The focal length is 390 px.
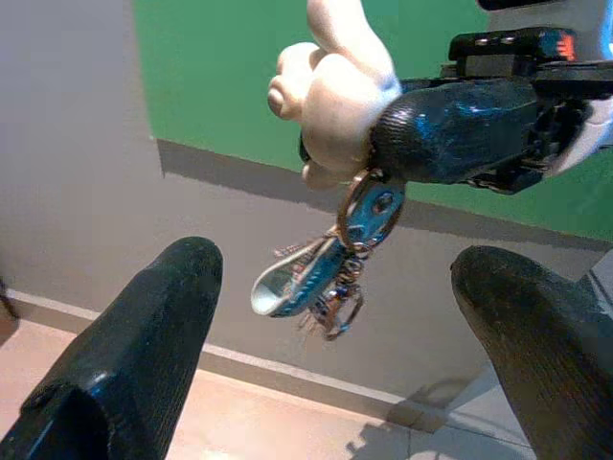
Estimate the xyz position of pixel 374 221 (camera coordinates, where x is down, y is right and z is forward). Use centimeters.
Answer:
(-0.3, 2.0, 11.8)

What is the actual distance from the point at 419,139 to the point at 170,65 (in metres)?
0.403

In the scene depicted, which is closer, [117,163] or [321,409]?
[117,163]

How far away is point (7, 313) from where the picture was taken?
2.770ft

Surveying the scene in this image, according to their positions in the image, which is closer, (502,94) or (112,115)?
(502,94)

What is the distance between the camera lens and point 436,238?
20.53 inches

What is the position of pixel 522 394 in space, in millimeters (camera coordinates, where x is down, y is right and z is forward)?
(30, 40, 72)

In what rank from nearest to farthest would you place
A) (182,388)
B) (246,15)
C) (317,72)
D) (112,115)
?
(182,388), (317,72), (246,15), (112,115)

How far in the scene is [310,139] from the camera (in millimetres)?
106

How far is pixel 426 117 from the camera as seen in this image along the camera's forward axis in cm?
9.4

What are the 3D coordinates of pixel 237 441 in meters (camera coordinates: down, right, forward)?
(0.439, -0.150, 0.806)

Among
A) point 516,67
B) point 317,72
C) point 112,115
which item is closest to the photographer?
point 317,72

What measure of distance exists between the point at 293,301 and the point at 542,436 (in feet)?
0.256

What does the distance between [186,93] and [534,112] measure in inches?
15.74

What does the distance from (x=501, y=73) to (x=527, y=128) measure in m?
0.038

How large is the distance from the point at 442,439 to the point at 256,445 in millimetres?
426

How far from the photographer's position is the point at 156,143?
50.7 centimetres

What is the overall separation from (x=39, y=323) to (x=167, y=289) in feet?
3.374

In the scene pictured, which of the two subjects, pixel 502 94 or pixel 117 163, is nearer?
pixel 502 94

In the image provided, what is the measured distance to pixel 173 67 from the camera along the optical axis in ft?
1.380

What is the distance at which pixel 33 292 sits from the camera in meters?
0.838

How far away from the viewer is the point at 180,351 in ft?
0.246

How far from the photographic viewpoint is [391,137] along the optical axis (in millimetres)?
96
